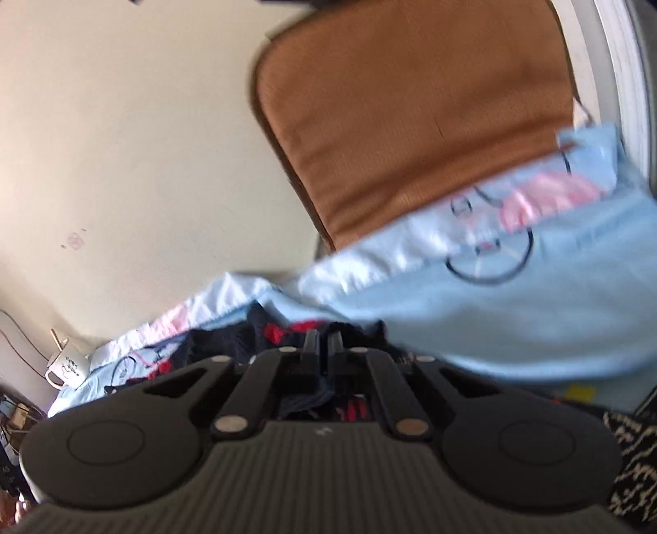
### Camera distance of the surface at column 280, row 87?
~8.8 in

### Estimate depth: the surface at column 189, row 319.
~15.2 in

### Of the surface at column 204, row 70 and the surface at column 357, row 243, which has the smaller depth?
the surface at column 204, row 70

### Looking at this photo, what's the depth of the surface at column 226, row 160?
~11.1 in

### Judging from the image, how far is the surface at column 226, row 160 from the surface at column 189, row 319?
~8.9 in

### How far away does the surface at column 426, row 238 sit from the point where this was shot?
~10.7 in

